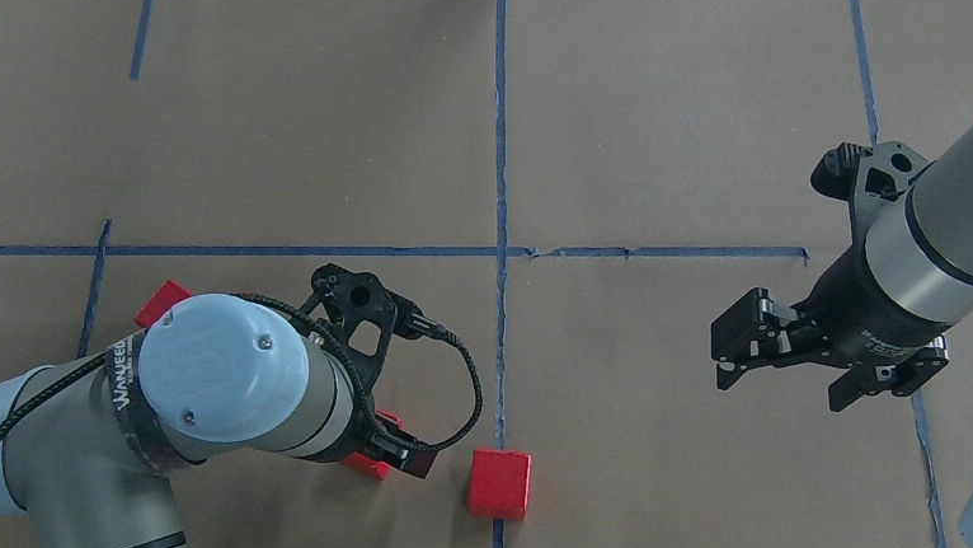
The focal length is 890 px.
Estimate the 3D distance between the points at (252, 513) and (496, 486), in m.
0.226
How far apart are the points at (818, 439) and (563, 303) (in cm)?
27.4
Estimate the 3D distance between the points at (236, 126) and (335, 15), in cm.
17.6
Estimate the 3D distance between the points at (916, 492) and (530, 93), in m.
0.563
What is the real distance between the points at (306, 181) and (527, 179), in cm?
23.1
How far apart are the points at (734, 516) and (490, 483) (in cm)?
22.6
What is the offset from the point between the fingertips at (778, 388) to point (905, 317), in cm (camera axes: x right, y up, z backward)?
3.2, 4.7, 14.9
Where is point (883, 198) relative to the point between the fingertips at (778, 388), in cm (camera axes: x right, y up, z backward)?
2.7, 12.0, 12.9
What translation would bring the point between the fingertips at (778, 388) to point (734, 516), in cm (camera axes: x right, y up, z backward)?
-0.1, -12.0, -13.2
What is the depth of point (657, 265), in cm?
89.2
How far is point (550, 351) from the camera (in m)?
0.860
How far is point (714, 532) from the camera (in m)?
0.798
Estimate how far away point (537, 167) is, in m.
0.933
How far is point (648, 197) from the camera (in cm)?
92.7
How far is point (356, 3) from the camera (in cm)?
101.0
